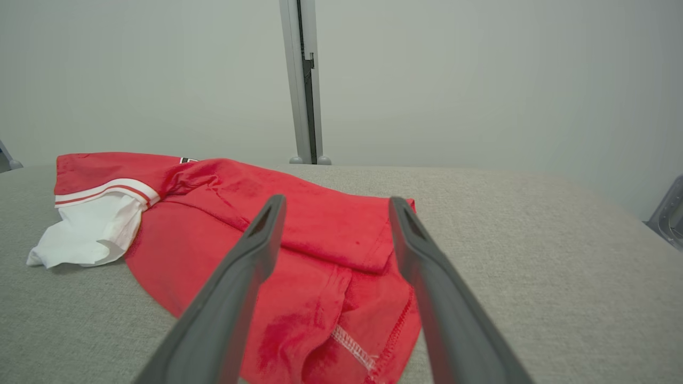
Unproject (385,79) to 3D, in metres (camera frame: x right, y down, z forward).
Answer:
(0.105, -0.256, 0.614)

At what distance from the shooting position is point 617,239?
0.831ft

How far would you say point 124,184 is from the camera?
0.258 meters

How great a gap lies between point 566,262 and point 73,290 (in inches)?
16.67

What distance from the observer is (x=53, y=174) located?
42.3 centimetres

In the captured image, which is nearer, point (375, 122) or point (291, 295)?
point (291, 295)

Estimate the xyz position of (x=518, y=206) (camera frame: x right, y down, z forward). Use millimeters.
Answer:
(209, 22, 303)

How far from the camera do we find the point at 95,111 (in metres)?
0.713

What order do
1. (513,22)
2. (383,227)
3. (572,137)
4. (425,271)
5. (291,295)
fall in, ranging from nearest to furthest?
(425,271), (291,295), (383,227), (513,22), (572,137)

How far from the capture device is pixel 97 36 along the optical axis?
608mm

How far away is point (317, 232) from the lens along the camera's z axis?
0.780ft

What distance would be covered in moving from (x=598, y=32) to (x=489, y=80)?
0.755ft

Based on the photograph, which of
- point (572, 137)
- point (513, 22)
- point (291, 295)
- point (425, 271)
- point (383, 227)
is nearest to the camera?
point (425, 271)

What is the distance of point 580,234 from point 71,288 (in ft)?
1.558

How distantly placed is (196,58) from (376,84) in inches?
17.19

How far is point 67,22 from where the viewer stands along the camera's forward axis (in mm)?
595

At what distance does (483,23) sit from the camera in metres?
0.535

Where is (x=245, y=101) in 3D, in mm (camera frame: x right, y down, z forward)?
(-244, -223, 664)

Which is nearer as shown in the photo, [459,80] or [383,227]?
[383,227]

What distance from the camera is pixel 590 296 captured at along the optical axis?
0.196 m

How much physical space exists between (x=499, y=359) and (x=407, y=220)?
0.154 feet

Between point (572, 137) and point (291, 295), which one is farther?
point (572, 137)

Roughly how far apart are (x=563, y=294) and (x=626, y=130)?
0.706m
